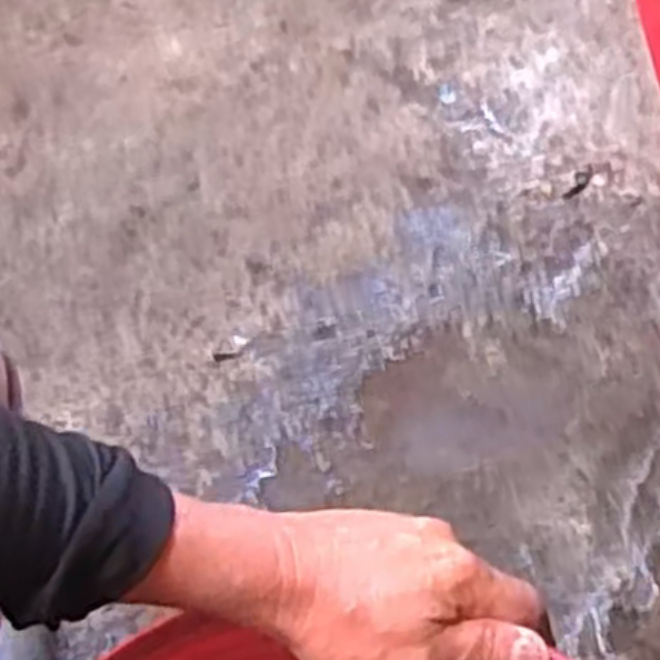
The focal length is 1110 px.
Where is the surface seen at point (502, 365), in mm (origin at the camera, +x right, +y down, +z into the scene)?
(144, 30, 945)

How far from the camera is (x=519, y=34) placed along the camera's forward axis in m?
1.183

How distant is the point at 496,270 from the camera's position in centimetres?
102.1

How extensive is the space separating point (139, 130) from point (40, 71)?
15.1 centimetres

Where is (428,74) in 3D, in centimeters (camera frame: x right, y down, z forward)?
(10.0, -26.1, 114.9)

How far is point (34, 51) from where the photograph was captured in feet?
3.874

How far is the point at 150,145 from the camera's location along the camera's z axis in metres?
1.095

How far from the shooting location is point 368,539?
0.460 meters

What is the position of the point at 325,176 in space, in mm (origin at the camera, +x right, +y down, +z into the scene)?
(-5, -149, 1080)

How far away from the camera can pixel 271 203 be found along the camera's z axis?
3.466 feet

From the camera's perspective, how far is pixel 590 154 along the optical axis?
108.0 cm

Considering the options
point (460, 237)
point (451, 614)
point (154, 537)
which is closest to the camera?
point (154, 537)

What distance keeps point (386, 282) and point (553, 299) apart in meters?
0.149

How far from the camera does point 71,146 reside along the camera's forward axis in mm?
1087

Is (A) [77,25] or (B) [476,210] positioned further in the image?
(A) [77,25]

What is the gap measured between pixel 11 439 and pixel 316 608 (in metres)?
0.140

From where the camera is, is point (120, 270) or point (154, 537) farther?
point (120, 270)

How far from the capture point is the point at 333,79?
1.145 meters

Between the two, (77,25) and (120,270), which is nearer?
(120,270)

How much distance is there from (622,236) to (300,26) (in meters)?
0.406

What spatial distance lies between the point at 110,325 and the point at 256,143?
0.235 meters

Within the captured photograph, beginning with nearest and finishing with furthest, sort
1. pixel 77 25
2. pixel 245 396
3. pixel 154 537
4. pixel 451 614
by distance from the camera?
pixel 154 537 → pixel 451 614 → pixel 245 396 → pixel 77 25

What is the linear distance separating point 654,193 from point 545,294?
154 millimetres
